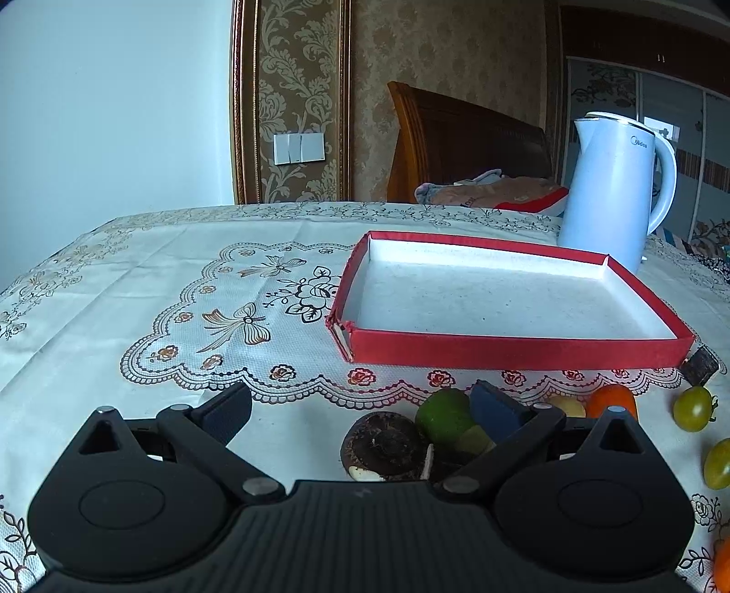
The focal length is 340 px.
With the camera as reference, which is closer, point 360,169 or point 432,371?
point 432,371

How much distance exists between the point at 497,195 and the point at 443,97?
20.56 inches

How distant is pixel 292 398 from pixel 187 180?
2.711 ft

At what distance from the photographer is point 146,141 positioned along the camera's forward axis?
0.687m

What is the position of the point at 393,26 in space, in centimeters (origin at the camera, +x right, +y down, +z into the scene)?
(12.6, -108.6, 100.8)

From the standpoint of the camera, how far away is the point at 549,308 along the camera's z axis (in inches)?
11.82

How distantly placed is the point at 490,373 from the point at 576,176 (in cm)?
38.8

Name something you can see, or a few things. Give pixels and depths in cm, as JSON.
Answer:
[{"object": "dark brown round fruit", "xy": [386, 445], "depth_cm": 14.9}, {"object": "green lime", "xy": [444, 418], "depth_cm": 15.7}]

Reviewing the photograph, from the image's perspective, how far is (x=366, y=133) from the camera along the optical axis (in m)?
1.139

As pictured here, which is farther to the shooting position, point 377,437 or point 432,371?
point 432,371

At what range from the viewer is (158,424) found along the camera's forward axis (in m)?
0.082

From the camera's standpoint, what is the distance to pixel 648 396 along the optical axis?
0.620 feet

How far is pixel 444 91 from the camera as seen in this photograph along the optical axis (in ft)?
4.388

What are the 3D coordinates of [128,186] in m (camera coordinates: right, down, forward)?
(-0.619, -0.311, 0.714)

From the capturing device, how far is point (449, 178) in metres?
1.326

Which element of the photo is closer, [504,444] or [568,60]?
[504,444]

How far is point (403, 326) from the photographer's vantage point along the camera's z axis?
0.891 ft

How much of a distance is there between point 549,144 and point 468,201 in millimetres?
2080
